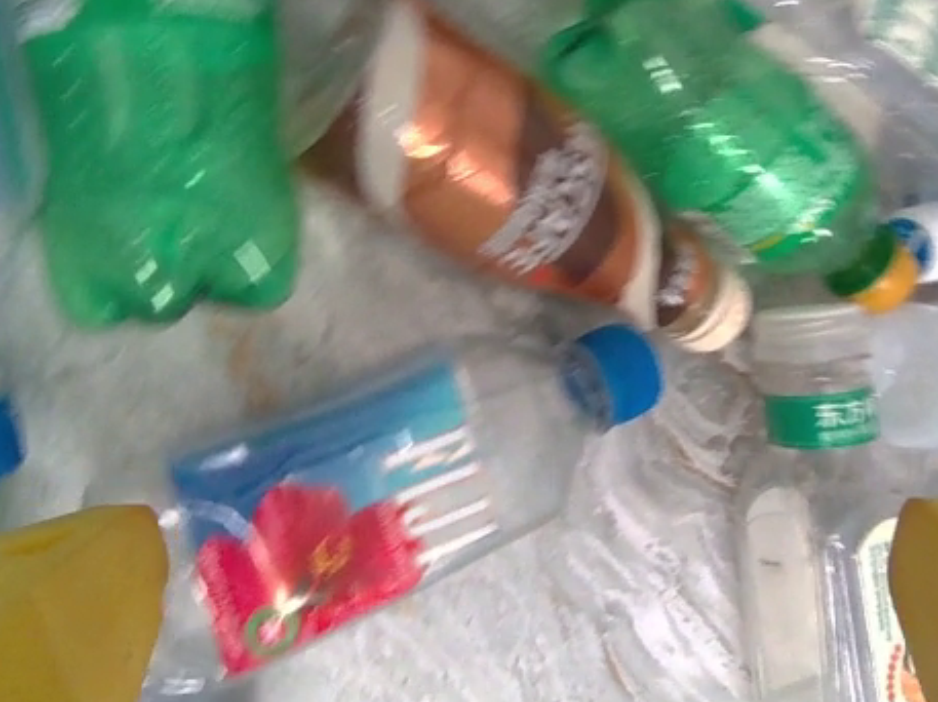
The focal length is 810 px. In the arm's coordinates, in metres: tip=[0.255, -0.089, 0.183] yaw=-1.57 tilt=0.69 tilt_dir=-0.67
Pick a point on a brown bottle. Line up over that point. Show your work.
Brown bottle: at (503, 183)
Where the gripper would land: (300, 419)
Gap right in the picture ≈ 0.048 m
Gap up in the picture ≈ 0.060 m
Picture right, in the arm's axes = (cos(yaw), sin(yaw)) = (cos(-1.57), sin(-1.57)) = (0.001, -1.000)
Picture up, in the arm's axes = (-sin(yaw), cos(yaw)) = (1.000, 0.001)
Move = gap right · picture right + gap up · picture up = 0.048 · (0.001, -1.000) + 0.060 · (1.000, 0.001) = (0.060, -0.048) m
Target = tip + move = (0.255, -0.089) + (0.060, -0.048) = (0.315, -0.137) m
Distance to move = √(0.060² + (-0.048)²) = 0.077 m
Already lined up (within 0.02 m)? 0.077 ≥ 0.02, so no
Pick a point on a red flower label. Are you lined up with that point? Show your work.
Red flower label: at (391, 481)
Where the gripper would land: (300, 419)
Gap right in the picture ≈ 0.021 m
Gap up in the picture ≈ -0.016 m
Picture right, in the arm's axes = (cos(yaw), sin(yaw)) = (cos(-1.57), sin(-1.57)) = (0.001, -1.000)
Picture up, in the arm's axes = (-sin(yaw), cos(yaw)) = (1.000, 0.001)
Move = gap right · picture right + gap up · picture up = 0.021 · (0.001, -1.000) + (-0.016) · (1.000, 0.001) = (-0.016, -0.021) m
Target = tip + move = (0.255, -0.089) + (-0.016, -0.021) = (0.239, -0.110) m
Distance to move = √((-0.016)² + (-0.021)²) = 0.026 m
Lined up (within 0.02 m)? 0.026 ≥ 0.02, so no
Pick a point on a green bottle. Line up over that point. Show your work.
Green bottle: at (154, 101)
Where the gripper would land: (300, 419)
Gap right in the picture ≈ -0.036 m
Gap up in the picture ≈ 0.075 m
Picture right, in the arm's axes = (cos(yaw), sin(yaw)) = (cos(-1.57), sin(-1.57)) = (0.001, -1.000)
Picture up, in the arm's axes = (-sin(yaw), cos(yaw)) = (1.000, 0.001)
Move = gap right · picture right + gap up · picture up = -0.036 · (0.001, -1.000) + 0.075 · (1.000, 0.001) = (0.075, 0.036) m
Target = tip + move = (0.255, -0.089) + (0.075, 0.036) = (0.330, -0.053) m
Distance to move = √(0.075² + 0.036²) = 0.083 m
Already lined up (within 0.02 m)? 0.083 ≥ 0.02, so no
